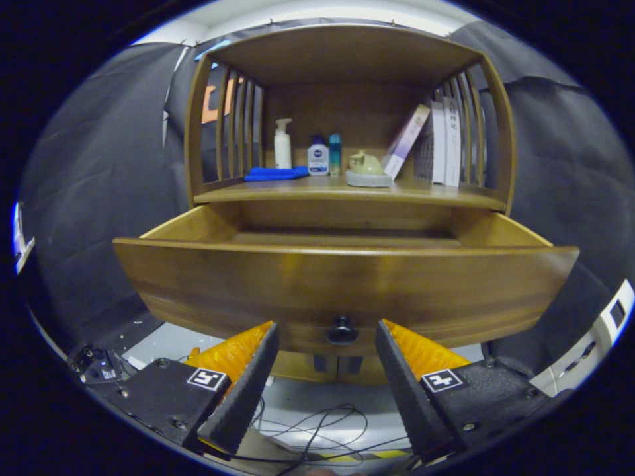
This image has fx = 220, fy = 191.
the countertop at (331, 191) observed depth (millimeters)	301
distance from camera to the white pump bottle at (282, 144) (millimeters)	529
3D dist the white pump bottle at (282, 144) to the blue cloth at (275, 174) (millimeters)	114
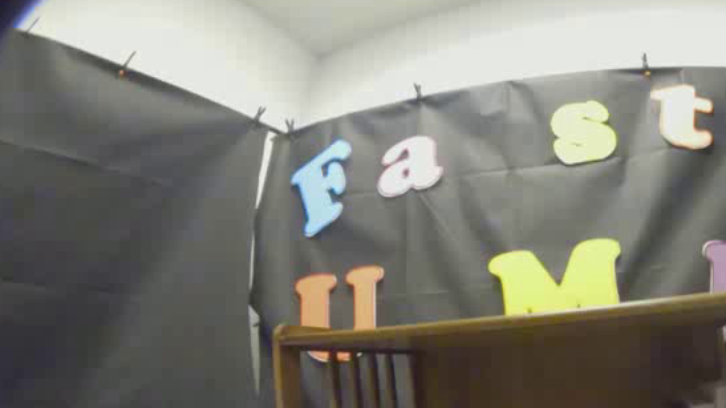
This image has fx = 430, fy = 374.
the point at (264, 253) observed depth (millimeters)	1487
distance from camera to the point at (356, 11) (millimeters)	2424
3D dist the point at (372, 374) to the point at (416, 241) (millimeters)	637
